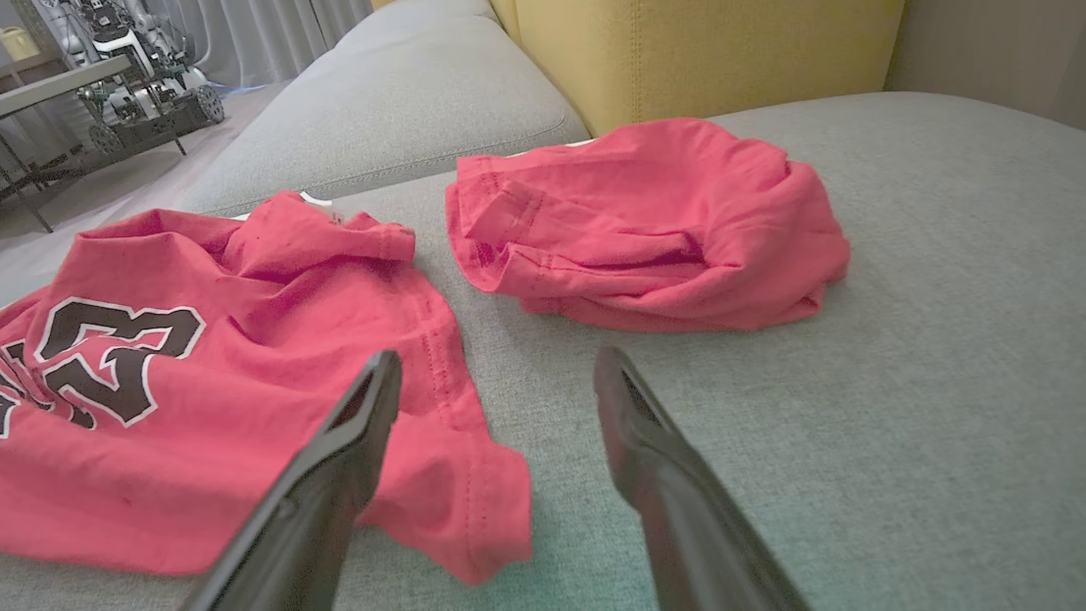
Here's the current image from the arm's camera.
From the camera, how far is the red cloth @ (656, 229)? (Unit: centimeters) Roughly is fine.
19
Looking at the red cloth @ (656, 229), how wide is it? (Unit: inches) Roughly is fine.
7
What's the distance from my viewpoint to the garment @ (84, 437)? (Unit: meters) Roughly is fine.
0.18
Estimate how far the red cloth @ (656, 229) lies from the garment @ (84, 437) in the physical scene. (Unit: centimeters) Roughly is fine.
23
